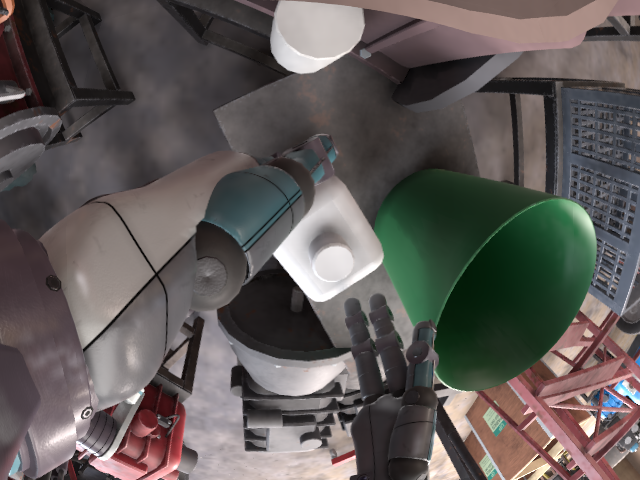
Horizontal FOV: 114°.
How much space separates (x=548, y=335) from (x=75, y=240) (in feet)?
1.809

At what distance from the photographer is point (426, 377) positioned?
0.240 meters

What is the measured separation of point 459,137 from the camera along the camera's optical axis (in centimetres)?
52.5

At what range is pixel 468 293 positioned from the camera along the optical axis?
0.551 meters

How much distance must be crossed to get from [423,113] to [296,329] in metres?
0.526

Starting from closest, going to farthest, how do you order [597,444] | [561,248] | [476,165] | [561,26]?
[561,26] < [561,248] < [476,165] < [597,444]

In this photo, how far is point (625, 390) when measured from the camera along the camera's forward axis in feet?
6.044

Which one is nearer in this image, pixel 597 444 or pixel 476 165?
pixel 476 165

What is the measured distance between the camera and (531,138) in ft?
4.457

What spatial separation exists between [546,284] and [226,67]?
1165mm

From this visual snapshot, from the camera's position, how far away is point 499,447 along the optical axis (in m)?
1.775

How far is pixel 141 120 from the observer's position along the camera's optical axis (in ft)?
3.419

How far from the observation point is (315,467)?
2154 millimetres

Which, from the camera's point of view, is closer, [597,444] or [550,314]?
[550,314]

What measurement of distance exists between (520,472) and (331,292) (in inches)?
102.34

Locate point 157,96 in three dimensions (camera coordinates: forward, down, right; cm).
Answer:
(102.1, -53.7, -60.8)

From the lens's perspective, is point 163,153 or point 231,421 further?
point 231,421

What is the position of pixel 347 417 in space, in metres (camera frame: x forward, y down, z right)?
(1.043, 0.641, 0.099)

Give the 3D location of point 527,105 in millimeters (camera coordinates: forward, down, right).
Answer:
(1284, -671, 1036)

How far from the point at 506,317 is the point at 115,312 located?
557 mm

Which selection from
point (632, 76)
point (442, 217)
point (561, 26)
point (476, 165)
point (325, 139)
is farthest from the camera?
point (632, 76)

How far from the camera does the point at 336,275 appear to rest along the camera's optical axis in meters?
0.296

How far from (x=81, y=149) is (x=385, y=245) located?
1.250m
